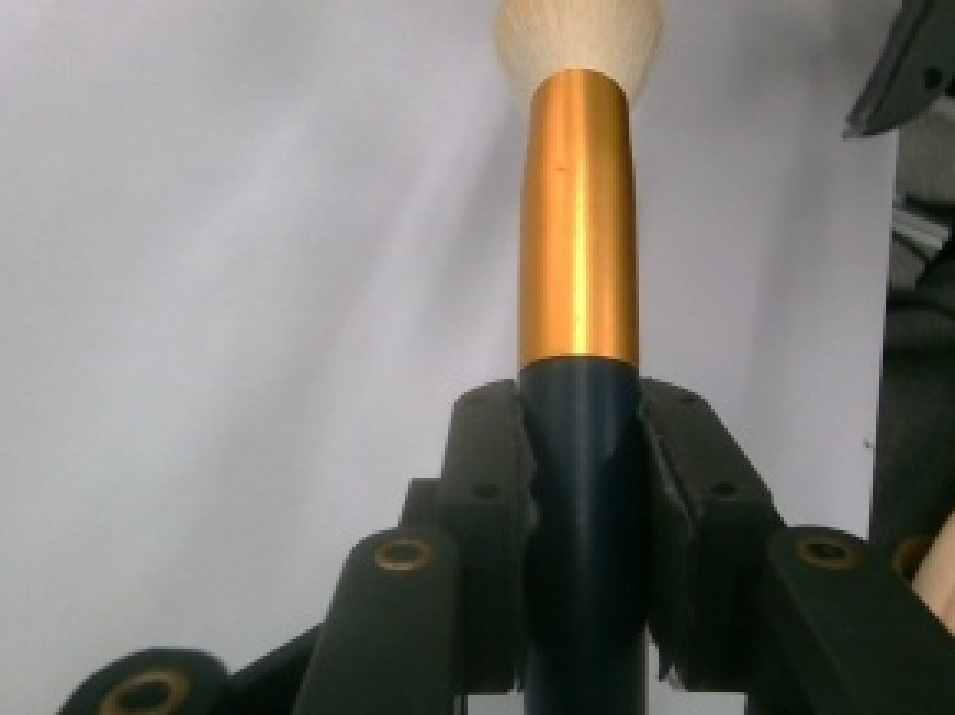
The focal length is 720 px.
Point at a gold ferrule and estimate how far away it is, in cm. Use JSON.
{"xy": [577, 186], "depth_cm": 9.1}
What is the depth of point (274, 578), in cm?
14.8
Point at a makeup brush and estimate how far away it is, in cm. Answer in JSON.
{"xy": [577, 44], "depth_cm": 9.8}
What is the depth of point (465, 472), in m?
0.076
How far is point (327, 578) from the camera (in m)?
0.150
